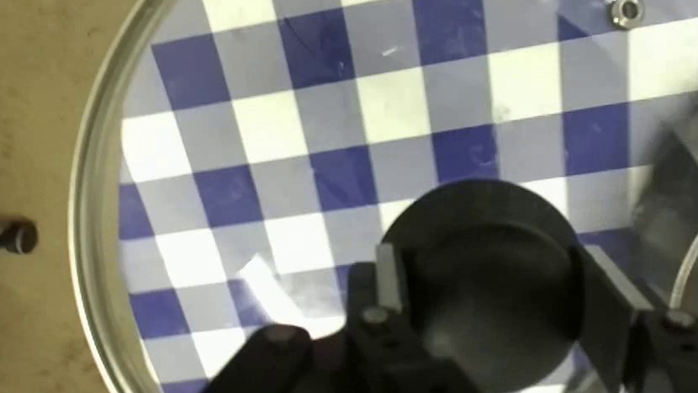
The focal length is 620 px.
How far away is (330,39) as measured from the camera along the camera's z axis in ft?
1.240

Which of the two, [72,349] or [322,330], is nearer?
[322,330]

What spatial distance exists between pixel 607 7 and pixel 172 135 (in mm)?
280

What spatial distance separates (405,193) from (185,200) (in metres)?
0.153

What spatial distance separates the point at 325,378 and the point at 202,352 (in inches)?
15.61

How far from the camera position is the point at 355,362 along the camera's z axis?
0.117m

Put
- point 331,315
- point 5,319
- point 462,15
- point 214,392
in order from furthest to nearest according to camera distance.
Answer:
point 5,319
point 331,315
point 462,15
point 214,392

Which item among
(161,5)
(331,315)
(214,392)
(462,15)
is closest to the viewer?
(214,392)

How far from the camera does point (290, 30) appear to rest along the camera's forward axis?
37.9cm

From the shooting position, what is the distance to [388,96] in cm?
38.7

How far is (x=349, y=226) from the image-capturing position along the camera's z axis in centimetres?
42.7

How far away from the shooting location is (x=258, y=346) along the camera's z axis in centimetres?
11.3

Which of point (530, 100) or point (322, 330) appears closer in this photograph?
point (530, 100)

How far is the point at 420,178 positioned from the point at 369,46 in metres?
0.091

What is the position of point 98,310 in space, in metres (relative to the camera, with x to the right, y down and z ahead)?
(-0.084, 0.038, 0.209)

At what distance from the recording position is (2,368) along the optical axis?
1.499 meters

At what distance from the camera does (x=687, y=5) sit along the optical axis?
34.6 centimetres

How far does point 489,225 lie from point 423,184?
25.6cm

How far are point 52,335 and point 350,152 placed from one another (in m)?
1.292

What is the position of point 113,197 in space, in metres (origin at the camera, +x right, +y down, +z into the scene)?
(-0.078, 0.000, 0.207)

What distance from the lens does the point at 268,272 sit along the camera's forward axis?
449 mm

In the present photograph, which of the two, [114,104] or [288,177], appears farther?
[288,177]

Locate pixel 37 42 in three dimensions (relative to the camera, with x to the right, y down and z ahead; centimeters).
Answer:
(-57.2, -28.3, 116.9)
